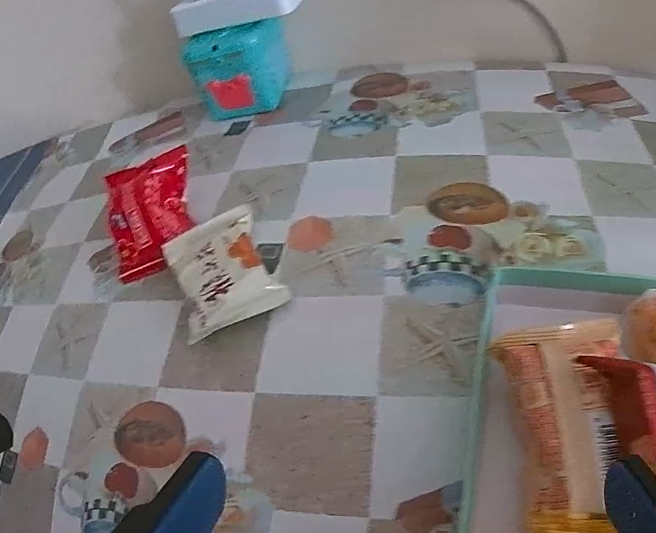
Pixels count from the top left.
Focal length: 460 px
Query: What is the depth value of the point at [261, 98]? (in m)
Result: 0.403
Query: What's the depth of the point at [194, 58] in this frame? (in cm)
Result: 36.4
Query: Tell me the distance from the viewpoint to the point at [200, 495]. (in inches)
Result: 3.6
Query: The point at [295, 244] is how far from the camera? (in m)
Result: 0.299
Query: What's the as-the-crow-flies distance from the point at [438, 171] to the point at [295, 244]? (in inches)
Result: 4.4
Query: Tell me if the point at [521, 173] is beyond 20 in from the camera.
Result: No
